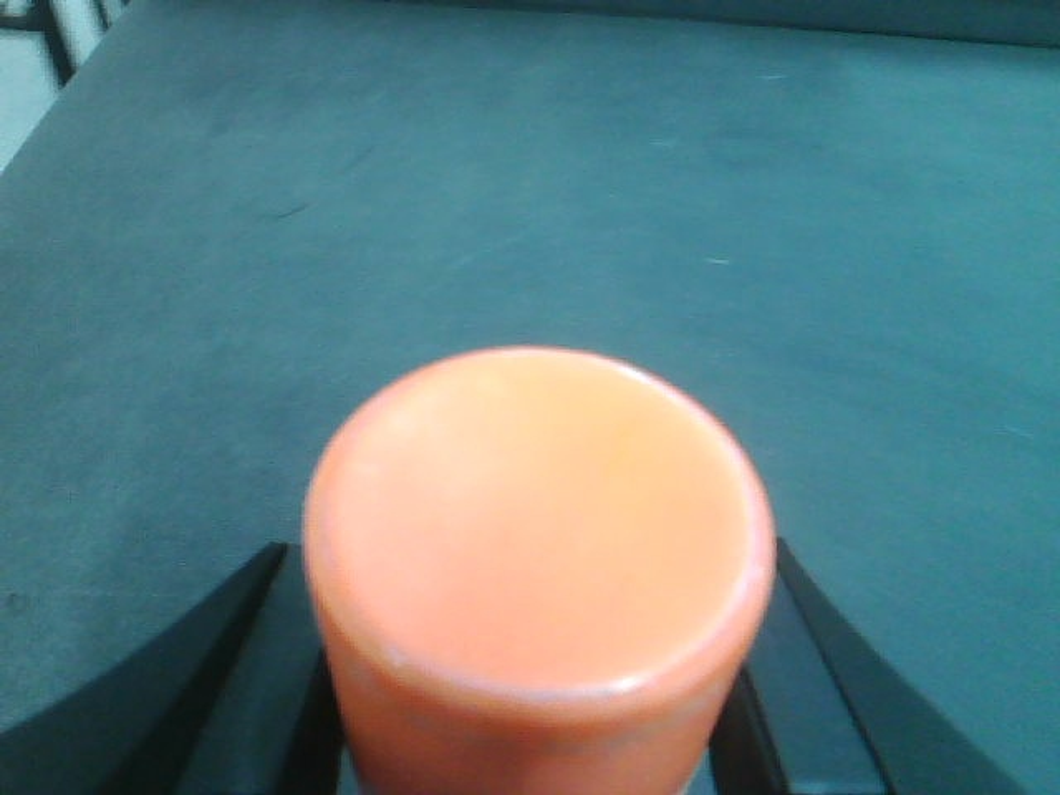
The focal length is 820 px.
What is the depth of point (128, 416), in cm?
39.4
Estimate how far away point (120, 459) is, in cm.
37.7
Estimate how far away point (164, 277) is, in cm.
45.9
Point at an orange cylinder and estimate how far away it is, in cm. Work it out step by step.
Position in the image: (539, 529)
Endpoints: (307, 571), (772, 571)
Span in pixels = 772 - 307 = 465 px
Actual span ~ 4.4 cm
Distance = focal length * actual span / span in pixels = 820 * 4.4 / 465 = 7.8 cm
